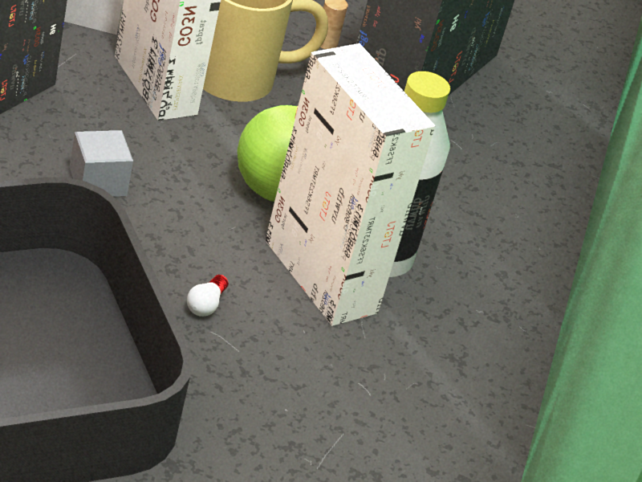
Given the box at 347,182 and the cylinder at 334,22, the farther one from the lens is the cylinder.
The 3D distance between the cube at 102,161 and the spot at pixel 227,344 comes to 17 centimetres.
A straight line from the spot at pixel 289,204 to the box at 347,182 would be 8 centimetres long.
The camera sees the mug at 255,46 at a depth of 146 centimetres.
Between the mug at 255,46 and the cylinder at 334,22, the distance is 12 centimetres.
